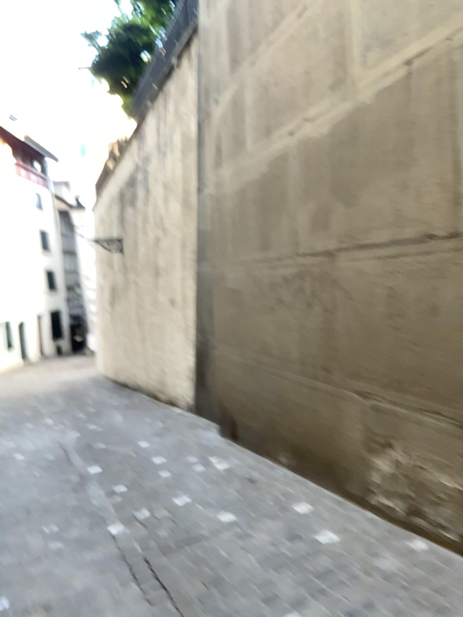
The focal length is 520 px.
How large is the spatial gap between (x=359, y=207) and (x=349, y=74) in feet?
2.73

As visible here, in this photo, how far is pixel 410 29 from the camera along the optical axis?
8.82 ft

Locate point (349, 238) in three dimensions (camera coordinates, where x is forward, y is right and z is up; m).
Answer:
(3.38, 0.78, 0.41)

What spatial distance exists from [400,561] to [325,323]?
1.65 meters

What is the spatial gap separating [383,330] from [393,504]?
1051 mm

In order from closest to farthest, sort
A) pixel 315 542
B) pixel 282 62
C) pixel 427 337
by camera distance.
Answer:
pixel 427 337, pixel 315 542, pixel 282 62

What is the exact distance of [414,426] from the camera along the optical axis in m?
2.89

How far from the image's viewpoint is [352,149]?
326 centimetres

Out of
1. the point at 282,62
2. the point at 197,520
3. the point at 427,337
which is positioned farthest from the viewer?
the point at 282,62

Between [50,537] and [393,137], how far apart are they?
11.0 feet

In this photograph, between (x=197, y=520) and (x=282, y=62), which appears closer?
(x=197, y=520)

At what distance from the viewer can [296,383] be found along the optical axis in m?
4.27

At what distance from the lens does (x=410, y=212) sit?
279 centimetres

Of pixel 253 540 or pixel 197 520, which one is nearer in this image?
pixel 253 540

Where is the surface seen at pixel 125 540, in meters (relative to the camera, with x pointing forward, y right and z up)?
(3.36, -0.68, -1.55)

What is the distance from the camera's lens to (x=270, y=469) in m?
4.47

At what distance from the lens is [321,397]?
153 inches

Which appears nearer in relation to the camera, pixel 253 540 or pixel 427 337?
pixel 427 337

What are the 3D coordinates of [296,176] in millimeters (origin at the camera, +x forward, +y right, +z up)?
(4008, 514, 977)

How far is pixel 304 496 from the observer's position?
3.67 meters

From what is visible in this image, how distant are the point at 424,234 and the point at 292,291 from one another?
1.65 metres

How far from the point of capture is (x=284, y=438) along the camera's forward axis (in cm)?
456

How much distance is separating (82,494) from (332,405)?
2.34m
